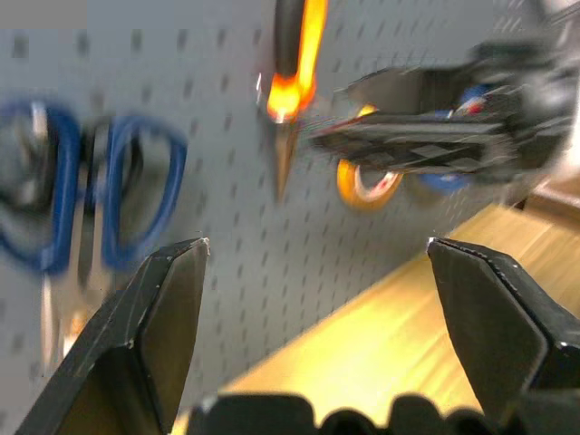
> I need the depth offset of the point at (480, 225) relative to the point at (62, 184), please.
41.4 cm.
> please estimate depth for the point at (283, 208)
28.6 cm.
> The point at (343, 317): how much farther than the point at (252, 356)?
5.3 cm.
